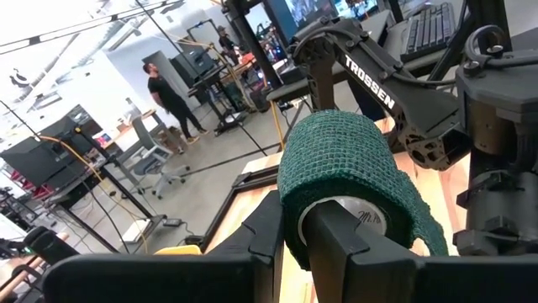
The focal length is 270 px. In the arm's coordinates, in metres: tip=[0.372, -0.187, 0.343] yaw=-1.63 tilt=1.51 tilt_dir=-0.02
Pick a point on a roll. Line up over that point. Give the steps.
Roll: at (336, 180)
Going straight down, the gripper lands at: (296, 201)
Offset right in the picture ≈ 0.019 m
Offset up in the picture ≈ -0.018 m (measured parallel to the ground, though from here the point appears above the landing spot)
Picture right, in the arm's axes = (cos(yaw), sin(yaw)) = (cos(-1.63), sin(-1.63)) = (-0.059, -0.998)
Picture up, in the arm's axes = (-sin(yaw), cos(yaw)) = (0.998, -0.059)
Move = offset right × picture right + offset up × picture up = 0.019 × (-0.059, -0.998) + (-0.018) × (0.998, -0.059) = (-0.019, -0.018) m
Target = tip + move = (0.372, -0.187) + (-0.019, -0.018) = (0.353, -0.205) m
Distance to move = √((-0.019)² + (-0.018)²) = 0.026 m
Lined up before the move (within 0.02 m)? 0.026 ≥ 0.02, so no
